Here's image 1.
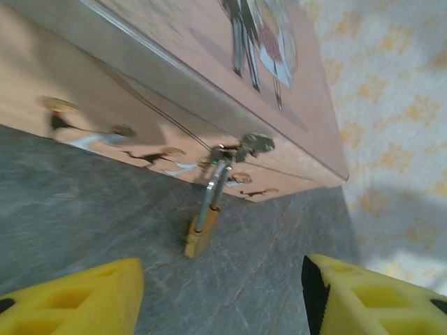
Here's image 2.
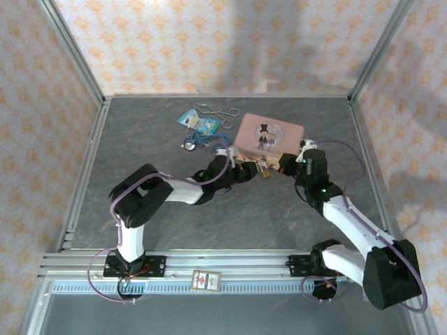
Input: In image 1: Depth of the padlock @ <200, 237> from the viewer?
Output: 16.4 cm
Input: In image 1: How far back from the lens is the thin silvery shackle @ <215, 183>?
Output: 15.0 cm
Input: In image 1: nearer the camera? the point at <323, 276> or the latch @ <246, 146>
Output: the point at <323, 276>
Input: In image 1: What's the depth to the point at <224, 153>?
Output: 14.6 cm
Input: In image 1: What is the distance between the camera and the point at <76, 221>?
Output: 13.3 cm
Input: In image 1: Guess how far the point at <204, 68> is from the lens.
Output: 10.1 cm
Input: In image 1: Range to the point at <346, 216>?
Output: 48.8 cm
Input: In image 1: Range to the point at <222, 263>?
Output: 20.5 cm
